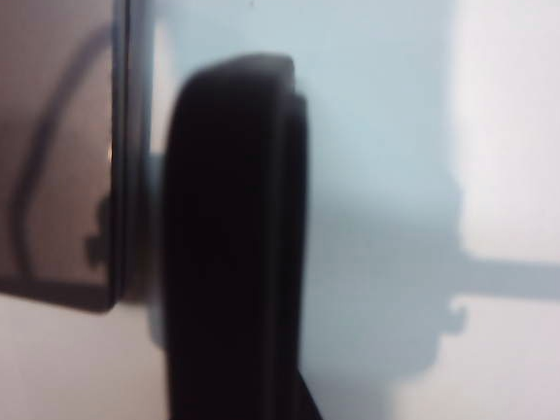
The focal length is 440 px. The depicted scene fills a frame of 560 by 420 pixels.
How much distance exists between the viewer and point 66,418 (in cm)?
16.2

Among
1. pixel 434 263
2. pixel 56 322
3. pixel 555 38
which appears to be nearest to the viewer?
pixel 555 38

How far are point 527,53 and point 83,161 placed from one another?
0.356 feet

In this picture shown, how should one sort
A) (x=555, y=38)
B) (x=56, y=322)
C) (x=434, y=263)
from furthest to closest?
(x=56, y=322) → (x=434, y=263) → (x=555, y=38)

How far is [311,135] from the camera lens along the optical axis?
0.116 meters

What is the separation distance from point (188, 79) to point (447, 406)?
125 mm

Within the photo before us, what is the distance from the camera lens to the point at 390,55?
0.345 ft

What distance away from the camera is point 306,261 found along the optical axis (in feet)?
0.420

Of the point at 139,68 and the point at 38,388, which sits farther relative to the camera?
the point at 38,388

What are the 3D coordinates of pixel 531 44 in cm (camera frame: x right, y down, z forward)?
(5.8, -3.8, 10.0)

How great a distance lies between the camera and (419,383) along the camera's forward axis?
5.39 inches

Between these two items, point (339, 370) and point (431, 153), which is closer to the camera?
point (431, 153)

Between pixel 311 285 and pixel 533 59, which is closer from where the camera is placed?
pixel 533 59

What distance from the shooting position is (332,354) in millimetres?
138

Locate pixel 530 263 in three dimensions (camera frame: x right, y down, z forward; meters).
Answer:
(0.069, 0.015, 0.119)

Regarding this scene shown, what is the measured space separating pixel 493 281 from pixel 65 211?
0.380 feet

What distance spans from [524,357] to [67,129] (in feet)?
0.456

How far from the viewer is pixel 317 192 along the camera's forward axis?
12.1 cm

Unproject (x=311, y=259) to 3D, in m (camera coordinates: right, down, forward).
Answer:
(0.009, 0.014, 0.128)

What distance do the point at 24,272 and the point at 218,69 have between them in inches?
2.93

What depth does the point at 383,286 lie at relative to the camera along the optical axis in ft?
0.419

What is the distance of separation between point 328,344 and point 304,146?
2.46 inches

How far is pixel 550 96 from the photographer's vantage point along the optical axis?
104 mm
